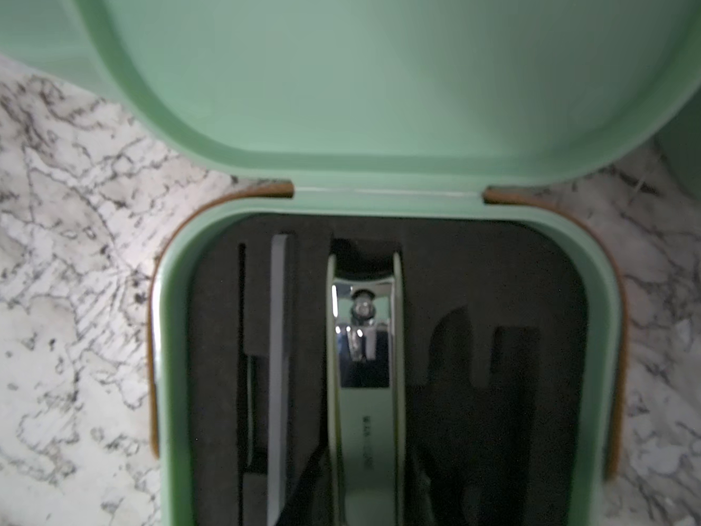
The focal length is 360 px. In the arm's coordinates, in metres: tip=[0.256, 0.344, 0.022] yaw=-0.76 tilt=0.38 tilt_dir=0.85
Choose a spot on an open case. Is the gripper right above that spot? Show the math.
Open case: at (602, 347)
Going straight down, the gripper lands at: (374, 474)
Error right in the image ~ 0.058 m
Error up in the image ~ 0.033 m
Image right, in the arm's axes = (cos(yaw), sin(yaw)) = (cos(-0.76), sin(-0.76)) = (0.725, -0.689)
Image up, in the arm's axes = (-sin(yaw), cos(yaw)) = (0.689, 0.725)
Move = error right * image right + error up * image up = 0.058 * (0.725, -0.689) + 0.033 * (0.689, 0.725) = (0.065, -0.016) m
Target = tip + move = (0.256, 0.344) + (0.065, -0.016) = (0.321, 0.328) m
Distance to move = sqrt(0.065**2 + (-0.016)**2) = 0.067 m
Lined up (within 0.02 m)? 0.067 >= 0.02, so no
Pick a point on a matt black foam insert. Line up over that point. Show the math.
Matt black foam insert: at (480, 270)
Going straight down, the gripper lands at: (374, 474)
Error right in the image ~ 0.026 m
Error up in the image ~ 0.051 m
Image right, in the arm's axes = (cos(yaw), sin(yaw)) = (cos(-0.76), sin(-0.76)) = (0.725, -0.689)
Image up, in the arm's axes = (-sin(yaw), cos(yaw)) = (0.689, 0.725)
Move = error right * image right + error up * image up = 0.026 * (0.725, -0.689) + 0.051 * (0.689, 0.725) = (0.054, 0.019) m
Target = tip + move = (0.256, 0.344) + (0.054, 0.019) = (0.310, 0.363) m
Distance to move = sqrt(0.054**2 + 0.019**2) = 0.057 m
Lined up already (within 0.02 m)? 0.057 >= 0.02, so no
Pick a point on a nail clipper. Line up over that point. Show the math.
Nail clipper: at (365, 347)
Going straight down, the gripper lands at: (374, 474)
Error right in the image ~ -0.002 m
Error up in the image ~ 0.034 m
Image right, in the arm's axes = (cos(yaw), sin(yaw)) = (cos(-0.76), sin(-0.76)) = (0.725, -0.689)
Image up, in the arm's axes = (-sin(yaw), cos(yaw)) = (0.689, 0.725)
Move = error right * image right + error up * image up = -0.002 * (0.725, -0.689) + 0.034 * (0.689, 0.725) = (0.022, 0.026) m
Target = tip + move = (0.256, 0.344) + (0.022, 0.026) = (0.278, 0.370) m
Distance to move = sqrt(0.022**2 + 0.026**2) = 0.034 m
Lined up already (within 0.02 m)? 0.034 >= 0.02, so no
